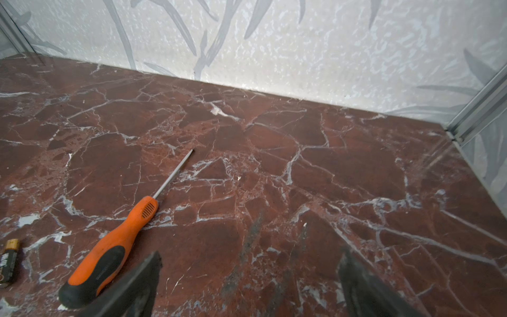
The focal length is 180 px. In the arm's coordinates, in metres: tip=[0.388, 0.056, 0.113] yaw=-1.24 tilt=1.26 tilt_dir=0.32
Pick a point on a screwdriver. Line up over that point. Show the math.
Screwdriver: at (95, 272)
Spot straight below the gripper: (242, 300)
Error right in the picture: about -0.131 m
Error up in the picture: about 0.016 m
Picture right, in the arm's axes = (cos(yaw), sin(yaw)) = (cos(-1.24), sin(-1.24)) = (0.325, -0.946)
Picture up, in the arm's axes = (-sin(yaw), cos(yaw)) = (0.946, 0.325)
Move = error right * picture right + error up * picture up = -0.131 * (0.325, -0.946) + 0.016 * (0.946, 0.325) = (-0.027, 0.129) m
Target = tip + move = (0.388, 0.056) + (-0.027, 0.129) = (0.361, 0.185) m
Length of the move = sqrt((-0.027)^2 + 0.129^2) = 0.132 m
Lined up before the move (within 0.02 m)? 0.132 >= 0.02, so no
